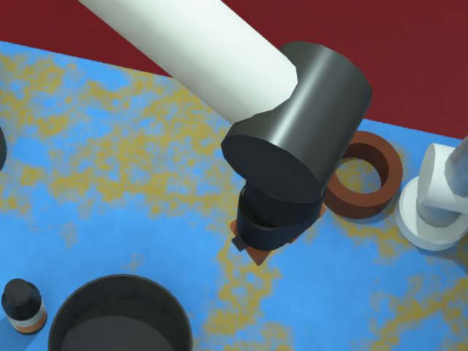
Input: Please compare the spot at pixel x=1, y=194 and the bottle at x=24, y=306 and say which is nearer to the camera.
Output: The bottle at x=24, y=306
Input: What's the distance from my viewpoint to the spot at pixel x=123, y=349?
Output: About 116 cm
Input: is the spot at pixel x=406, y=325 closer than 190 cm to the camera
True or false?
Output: True
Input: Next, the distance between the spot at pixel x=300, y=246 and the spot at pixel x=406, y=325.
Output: About 18 cm
